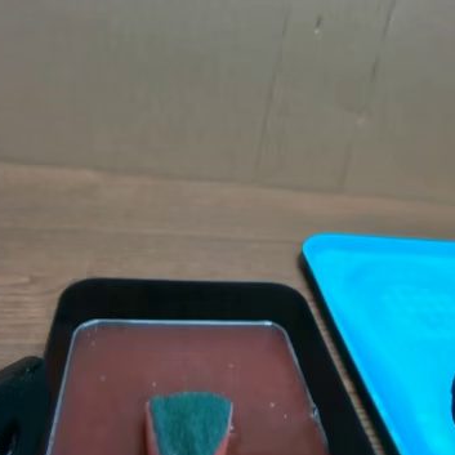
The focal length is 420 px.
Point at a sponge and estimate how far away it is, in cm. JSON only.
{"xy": [187, 416], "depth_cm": 24.5}
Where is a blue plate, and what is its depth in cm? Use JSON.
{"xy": [438, 304], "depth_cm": 44.2}
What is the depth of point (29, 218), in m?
0.446
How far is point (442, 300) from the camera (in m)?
0.450
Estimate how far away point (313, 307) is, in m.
0.406
